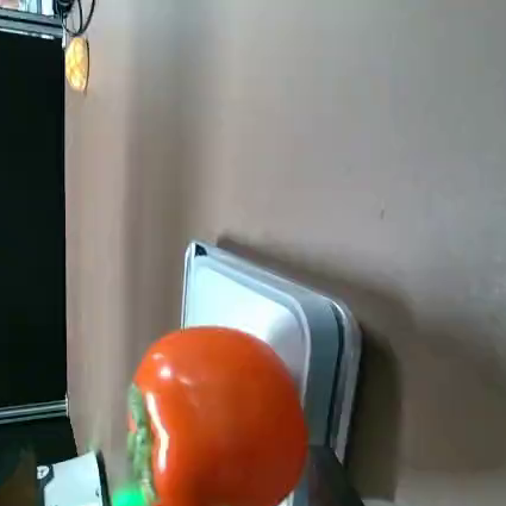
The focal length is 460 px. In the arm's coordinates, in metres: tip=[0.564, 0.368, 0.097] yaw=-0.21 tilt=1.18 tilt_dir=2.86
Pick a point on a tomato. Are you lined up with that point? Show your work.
Tomato: at (218, 425)
Where the gripper would land if lowered vertically: (219, 441)
Error right in the picture ≈ 0.000 m
Error up in the picture ≈ 0.005 m
Picture right, in the arm's axes = (cos(yaw), sin(yaw)) = (cos(-0.21), sin(-0.21)) = (0.978, -0.208)
Picture up, in the arm's axes = (-sin(yaw), cos(yaw)) = (0.208, 0.978)
Move = error right * picture right + error up * picture up = 0.000 * (0.978, -0.208) + 0.005 * (0.208, 0.978) = (0.001, 0.005) m
Target = tip + move = (0.564, 0.368) + (0.001, 0.005) = (0.565, 0.373) m
Length of the move = sqrt(0.001^2 + 0.005^2) = 0.005 m
Lined up (within 0.02 m)? 0.005 < 0.02, so yes
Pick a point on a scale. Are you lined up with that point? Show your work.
Scale: at (275, 316)
Where the gripper would land if lowered vertically: (219, 441)
Error right in the picture ≈ -0.042 m, ignoring height (the point only appears right of the landing spot because of the viewpoint)
Error up in the picture ≈ 0.038 m
Picture right, in the arm's axes = (cos(yaw), sin(yaw)) = (cos(-0.21), sin(-0.21)) = (0.978, -0.208)
Picture up, in the arm's axes = (-sin(yaw), cos(yaw)) = (0.208, 0.978)
Move = error right * picture right + error up * picture up = -0.042 * (0.978, -0.208) + 0.038 * (0.208, 0.978) = (-0.033, 0.046) m
Target = tip + move = (0.564, 0.368) + (-0.033, 0.046) = (0.531, 0.414) m
Length of the move = sqrt((-0.033)^2 + 0.046^2) = 0.057 m
Lined up (within 0.02 m)? 0.057 >= 0.02, so no
